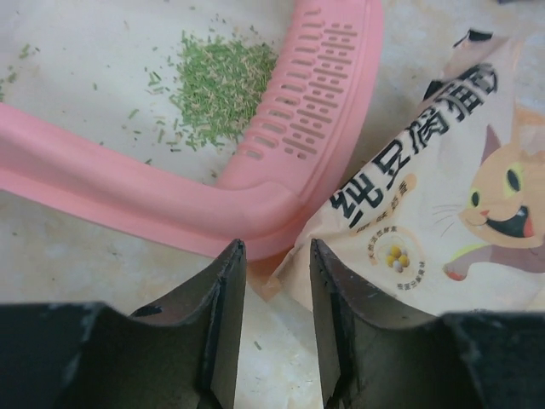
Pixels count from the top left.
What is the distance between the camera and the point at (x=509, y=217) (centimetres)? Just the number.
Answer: 19.4
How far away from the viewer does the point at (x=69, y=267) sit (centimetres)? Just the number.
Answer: 27.7
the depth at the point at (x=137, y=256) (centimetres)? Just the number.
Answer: 28.3
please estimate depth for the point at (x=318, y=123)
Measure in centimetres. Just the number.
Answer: 22.9
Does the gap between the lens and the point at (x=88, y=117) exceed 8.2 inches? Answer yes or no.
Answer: Yes
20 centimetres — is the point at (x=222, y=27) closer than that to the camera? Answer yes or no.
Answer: No
